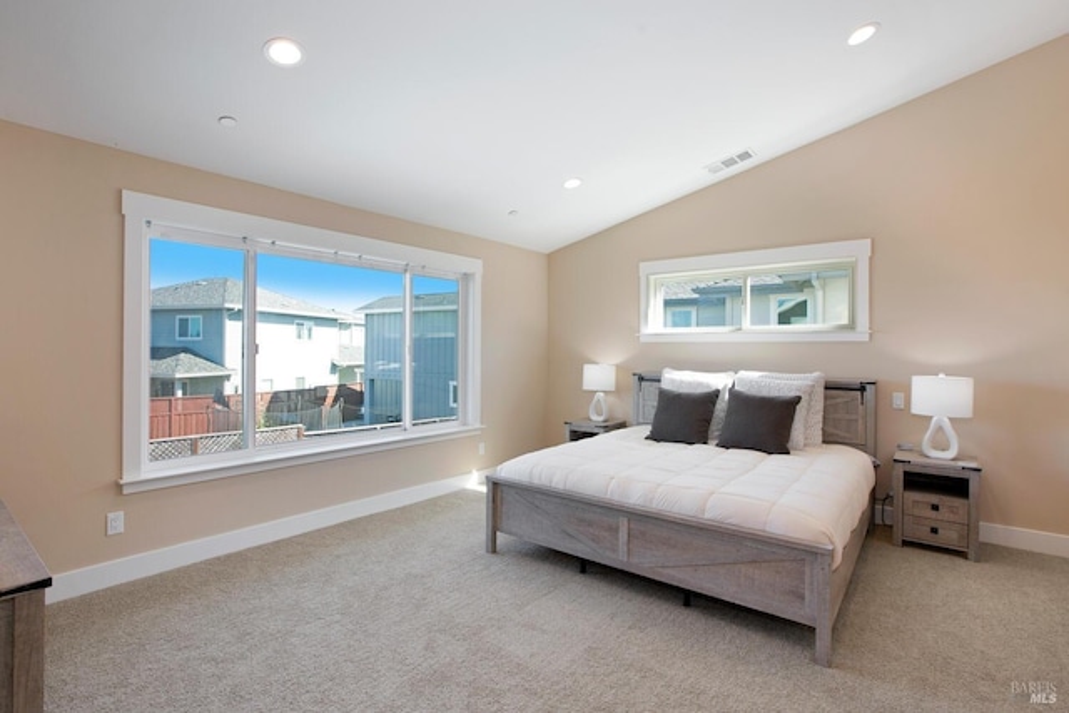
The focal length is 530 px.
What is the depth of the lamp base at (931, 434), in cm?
352.5
